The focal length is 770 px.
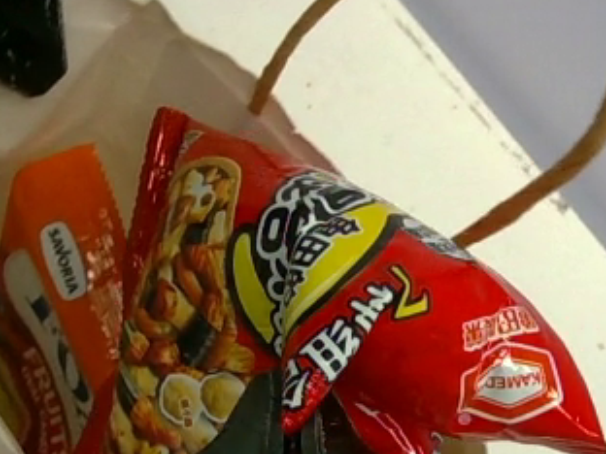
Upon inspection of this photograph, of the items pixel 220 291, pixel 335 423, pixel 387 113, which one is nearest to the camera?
pixel 335 423

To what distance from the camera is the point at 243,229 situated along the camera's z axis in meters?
0.150

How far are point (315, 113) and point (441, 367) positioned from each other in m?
0.365

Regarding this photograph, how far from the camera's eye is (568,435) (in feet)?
0.425

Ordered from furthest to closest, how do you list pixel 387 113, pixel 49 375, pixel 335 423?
pixel 387 113 > pixel 49 375 > pixel 335 423

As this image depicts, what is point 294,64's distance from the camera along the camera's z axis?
0.484 meters

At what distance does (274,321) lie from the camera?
0.140m

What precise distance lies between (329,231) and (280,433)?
42 millimetres

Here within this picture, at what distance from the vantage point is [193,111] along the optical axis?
201 mm

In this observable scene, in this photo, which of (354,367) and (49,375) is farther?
(49,375)

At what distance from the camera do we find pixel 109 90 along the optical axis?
0.688 ft

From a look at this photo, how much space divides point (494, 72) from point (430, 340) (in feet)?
1.543

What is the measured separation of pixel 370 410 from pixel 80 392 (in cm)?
11.0

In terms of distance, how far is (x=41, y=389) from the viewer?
0.220 meters

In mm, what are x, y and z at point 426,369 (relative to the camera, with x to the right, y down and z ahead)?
(20, 24, 124)

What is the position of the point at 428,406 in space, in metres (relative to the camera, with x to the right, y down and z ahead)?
(0.021, 0.030, 0.124)

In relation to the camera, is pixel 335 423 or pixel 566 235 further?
pixel 566 235

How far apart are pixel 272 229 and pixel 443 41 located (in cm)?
45.4

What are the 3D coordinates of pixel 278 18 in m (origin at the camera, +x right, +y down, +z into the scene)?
(-0.015, -0.130, 0.496)

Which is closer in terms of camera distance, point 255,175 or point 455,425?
point 455,425

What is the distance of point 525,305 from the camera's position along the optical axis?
0.447 ft

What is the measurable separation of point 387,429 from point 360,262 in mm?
29

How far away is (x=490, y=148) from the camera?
0.537 m
